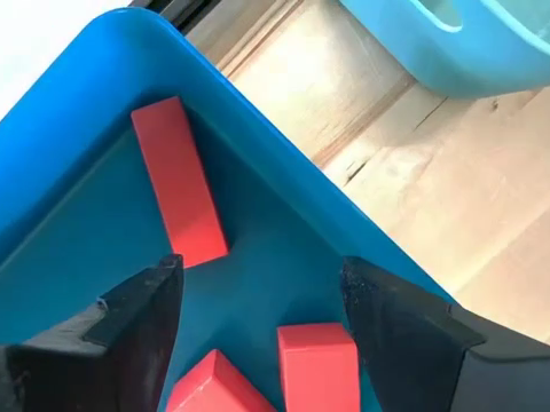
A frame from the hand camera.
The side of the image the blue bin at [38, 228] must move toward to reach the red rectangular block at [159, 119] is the right.
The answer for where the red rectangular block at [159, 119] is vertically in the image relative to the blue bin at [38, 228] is up.
